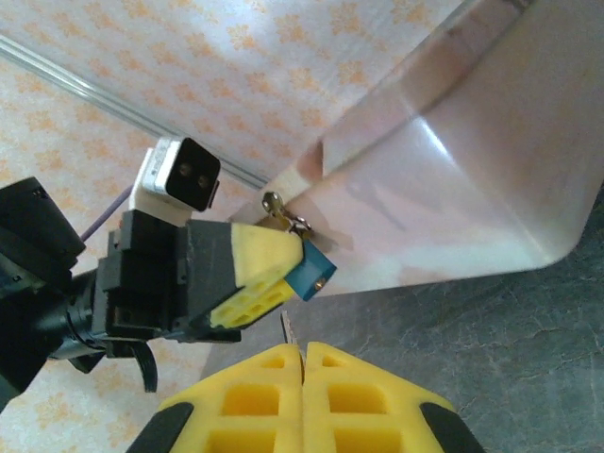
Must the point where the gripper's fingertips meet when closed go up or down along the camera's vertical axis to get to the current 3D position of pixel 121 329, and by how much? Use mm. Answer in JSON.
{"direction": "down", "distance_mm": 20}

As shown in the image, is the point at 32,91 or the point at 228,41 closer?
the point at 228,41

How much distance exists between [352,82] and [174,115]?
44.8 cm

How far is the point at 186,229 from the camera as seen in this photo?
0.703ft

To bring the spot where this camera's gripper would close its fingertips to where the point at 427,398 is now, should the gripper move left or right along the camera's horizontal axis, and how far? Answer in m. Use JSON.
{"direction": "right", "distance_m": 0.021}

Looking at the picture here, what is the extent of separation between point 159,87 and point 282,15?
0.355m

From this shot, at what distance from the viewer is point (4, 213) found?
21.2 centimetres

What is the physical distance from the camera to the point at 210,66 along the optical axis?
707 mm

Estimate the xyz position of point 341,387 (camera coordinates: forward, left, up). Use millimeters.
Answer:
(72, -7, -32)

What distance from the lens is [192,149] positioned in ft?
0.798

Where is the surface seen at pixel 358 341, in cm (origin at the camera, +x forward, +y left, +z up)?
(32.2, -4.6, -10.3)

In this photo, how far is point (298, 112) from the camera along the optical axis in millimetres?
749

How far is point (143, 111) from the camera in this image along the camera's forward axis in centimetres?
87.7

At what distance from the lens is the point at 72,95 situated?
83.6cm

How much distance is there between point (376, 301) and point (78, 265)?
2.192ft

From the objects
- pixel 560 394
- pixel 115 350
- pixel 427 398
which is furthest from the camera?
pixel 115 350

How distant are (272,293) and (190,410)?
14.9 centimetres

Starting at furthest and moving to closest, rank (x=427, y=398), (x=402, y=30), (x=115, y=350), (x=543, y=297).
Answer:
(x=402, y=30), (x=115, y=350), (x=543, y=297), (x=427, y=398)

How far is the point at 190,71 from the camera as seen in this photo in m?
0.734

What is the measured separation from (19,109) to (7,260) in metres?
0.768

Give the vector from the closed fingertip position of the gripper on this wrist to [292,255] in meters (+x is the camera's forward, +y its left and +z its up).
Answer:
(0.101, 0.008, 0.018)

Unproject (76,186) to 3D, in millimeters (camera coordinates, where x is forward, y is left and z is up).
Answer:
(786, 492, 79)

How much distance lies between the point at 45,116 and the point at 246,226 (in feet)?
2.750

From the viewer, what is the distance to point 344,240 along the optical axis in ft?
0.645

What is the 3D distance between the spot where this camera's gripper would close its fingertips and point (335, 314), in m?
0.293

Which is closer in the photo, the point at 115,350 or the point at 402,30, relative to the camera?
the point at 115,350

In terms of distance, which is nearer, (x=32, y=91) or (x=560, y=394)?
(x=560, y=394)
